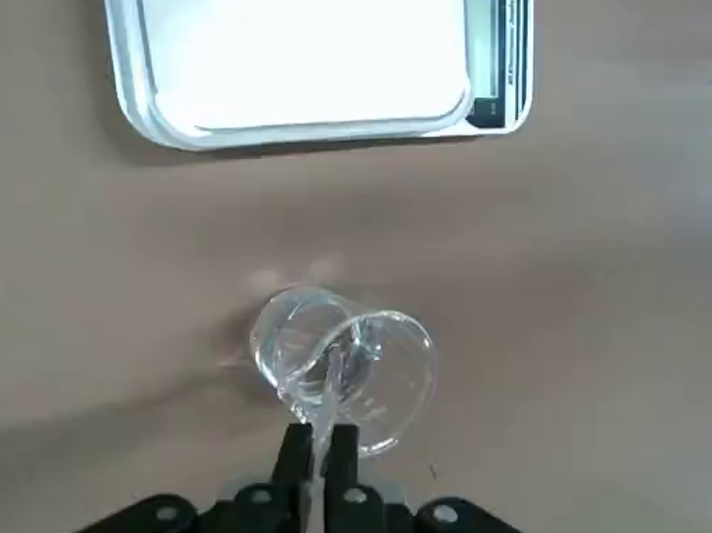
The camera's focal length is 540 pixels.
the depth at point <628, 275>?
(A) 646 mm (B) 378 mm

(B) 378 mm

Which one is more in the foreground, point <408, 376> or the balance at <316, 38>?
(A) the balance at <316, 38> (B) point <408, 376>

(A) the balance at <316, 38>

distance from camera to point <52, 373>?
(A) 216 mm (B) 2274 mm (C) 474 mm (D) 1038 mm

(A) 216 mm

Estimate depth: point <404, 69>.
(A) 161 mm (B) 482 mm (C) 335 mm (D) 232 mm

(D) 232 mm

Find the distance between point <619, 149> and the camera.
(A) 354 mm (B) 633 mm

(A) 354 mm

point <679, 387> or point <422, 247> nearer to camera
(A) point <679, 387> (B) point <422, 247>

(B) point <422, 247>

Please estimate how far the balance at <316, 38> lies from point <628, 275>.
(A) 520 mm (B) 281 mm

(B) 281 mm

